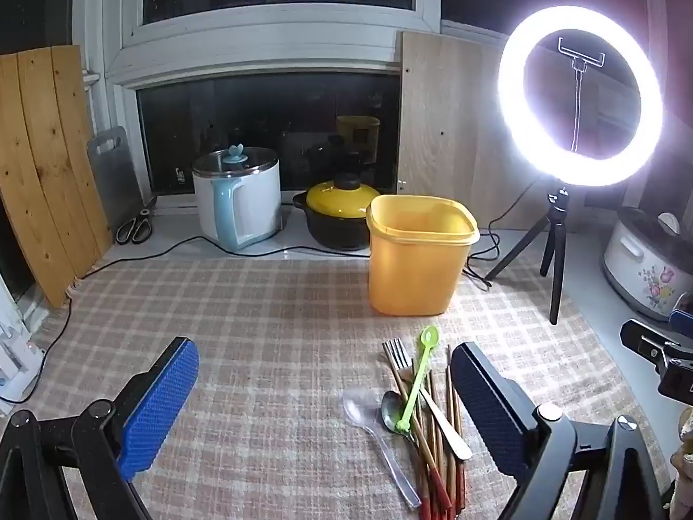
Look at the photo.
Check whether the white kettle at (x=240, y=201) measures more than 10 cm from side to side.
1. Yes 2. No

1.

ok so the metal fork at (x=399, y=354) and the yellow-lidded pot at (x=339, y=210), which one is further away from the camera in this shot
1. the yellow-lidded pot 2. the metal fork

1.

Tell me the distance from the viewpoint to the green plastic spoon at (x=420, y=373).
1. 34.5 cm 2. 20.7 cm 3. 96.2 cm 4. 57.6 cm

1.

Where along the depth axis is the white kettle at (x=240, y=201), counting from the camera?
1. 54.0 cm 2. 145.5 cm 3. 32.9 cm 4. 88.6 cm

1.

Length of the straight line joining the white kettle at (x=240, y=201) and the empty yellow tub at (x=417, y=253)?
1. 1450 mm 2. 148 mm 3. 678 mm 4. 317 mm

4.

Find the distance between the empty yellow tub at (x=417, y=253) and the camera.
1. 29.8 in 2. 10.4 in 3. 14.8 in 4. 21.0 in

3.

